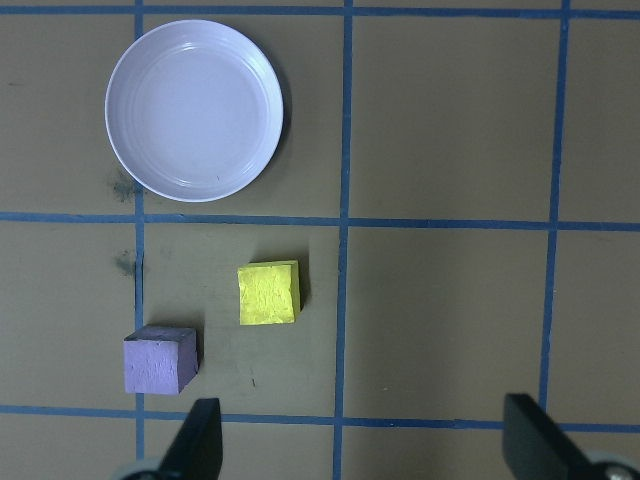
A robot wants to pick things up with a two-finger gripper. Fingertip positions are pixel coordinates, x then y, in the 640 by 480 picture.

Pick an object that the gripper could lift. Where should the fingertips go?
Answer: [[180, 325], [187, 390]]

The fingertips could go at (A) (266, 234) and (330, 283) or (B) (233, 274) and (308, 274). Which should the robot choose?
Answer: B

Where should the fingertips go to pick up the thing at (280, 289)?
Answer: [[236, 291], [309, 287]]

